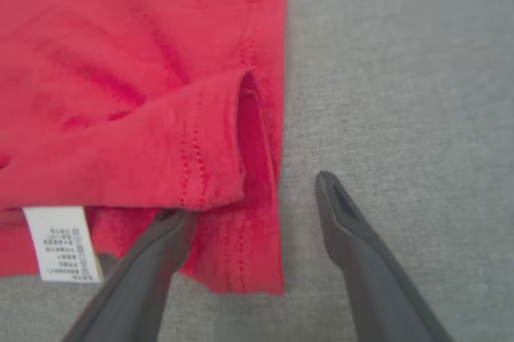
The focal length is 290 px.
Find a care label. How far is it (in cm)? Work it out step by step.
Position in the image: (60, 244)
Edge pixels: (54, 207), (73, 282)
Span in the image = √((73 − 54)² + (282 − 207)²) = 77 px
Real span ≈ 2.7 cm
Distance = focal length × real span / span in the image = 290 × 2.7 / 77 = 10.2 cm
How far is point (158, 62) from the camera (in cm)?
13.6
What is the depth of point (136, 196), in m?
0.090
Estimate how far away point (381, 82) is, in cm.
10.9
